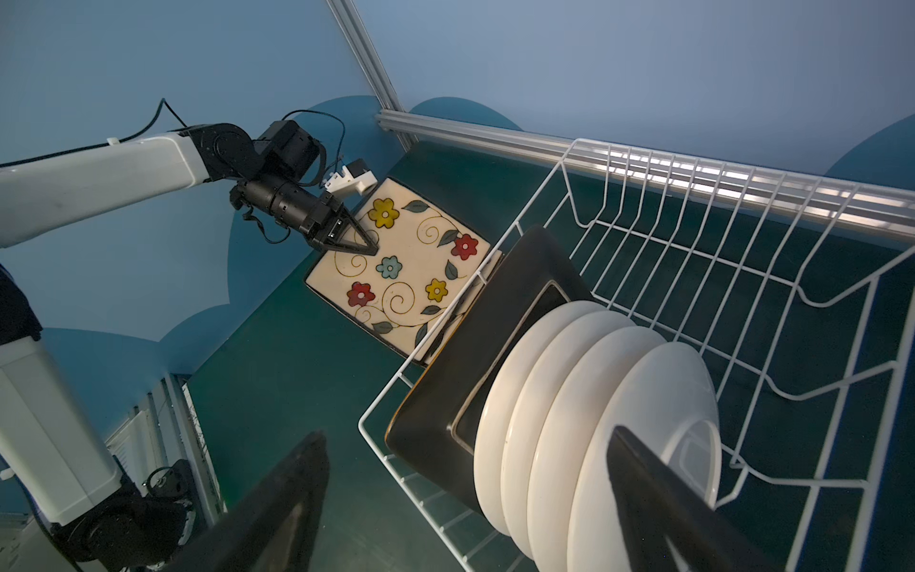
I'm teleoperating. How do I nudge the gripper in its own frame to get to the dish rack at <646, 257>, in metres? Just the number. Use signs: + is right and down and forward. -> [+0.253, +0.096, +0.336]
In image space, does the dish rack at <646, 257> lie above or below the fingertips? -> Above.
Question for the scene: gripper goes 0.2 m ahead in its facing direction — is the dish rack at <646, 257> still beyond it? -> Yes.
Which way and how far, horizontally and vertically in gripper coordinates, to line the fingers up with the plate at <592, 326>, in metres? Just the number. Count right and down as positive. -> [+0.102, +0.061]
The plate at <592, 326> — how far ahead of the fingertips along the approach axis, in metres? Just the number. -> 0.141
